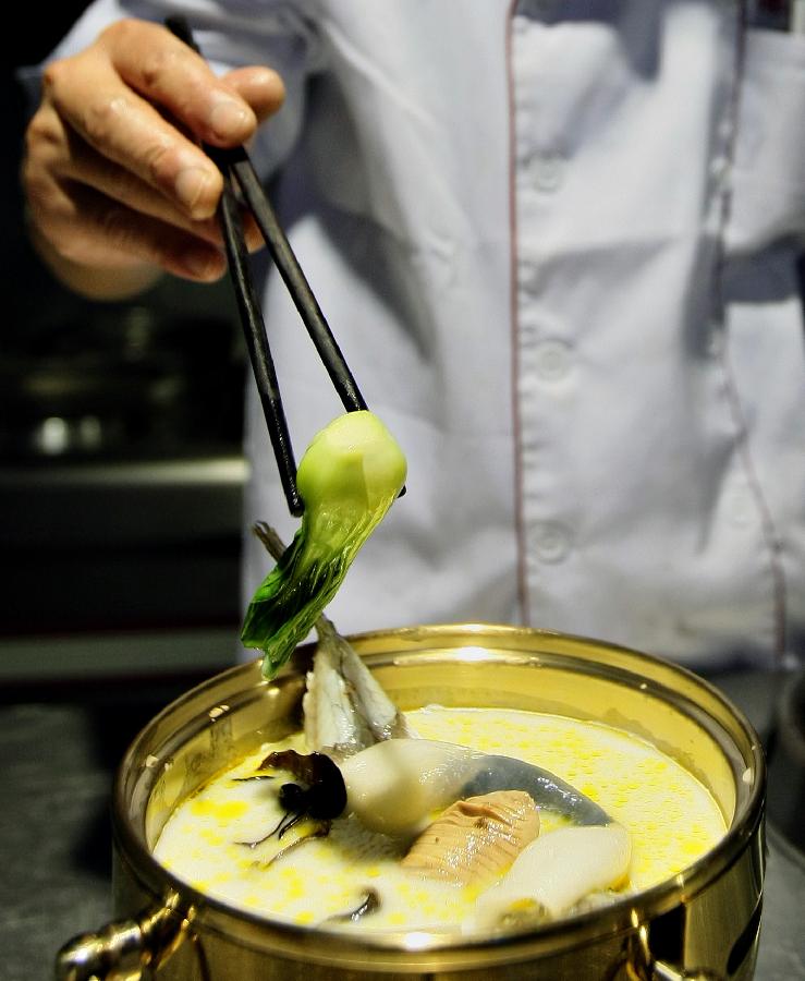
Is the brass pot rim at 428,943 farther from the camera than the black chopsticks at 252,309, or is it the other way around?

The black chopsticks.

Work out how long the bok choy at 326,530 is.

10.8 cm.

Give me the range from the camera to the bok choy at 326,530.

66.0 cm.

